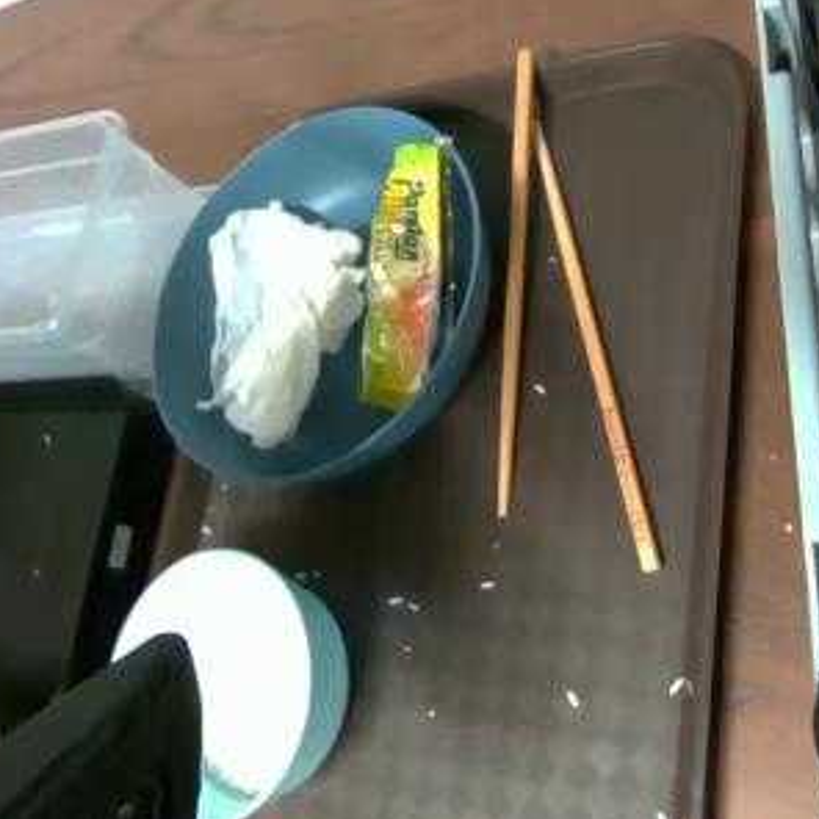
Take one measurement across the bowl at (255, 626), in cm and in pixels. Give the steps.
Actual size ≈ 11.5 cm
Edge pixels: (187, 556), (294, 788)
Size in the image = √((294 − 187)² + (788 − 556)²) = 255 px
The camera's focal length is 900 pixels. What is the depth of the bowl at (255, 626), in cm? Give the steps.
Depth = focal length × actual size ÷ size in the image = 900 × 11.5 ÷ 255 = 40.6 cm
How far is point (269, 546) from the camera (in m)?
0.461
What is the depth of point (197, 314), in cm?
49.6
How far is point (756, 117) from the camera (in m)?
0.409
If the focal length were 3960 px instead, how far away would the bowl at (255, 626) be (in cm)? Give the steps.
Depth = focal length × actual size ÷ size in the image = 3960 × 11.5 ÷ 255 = 178.6 cm
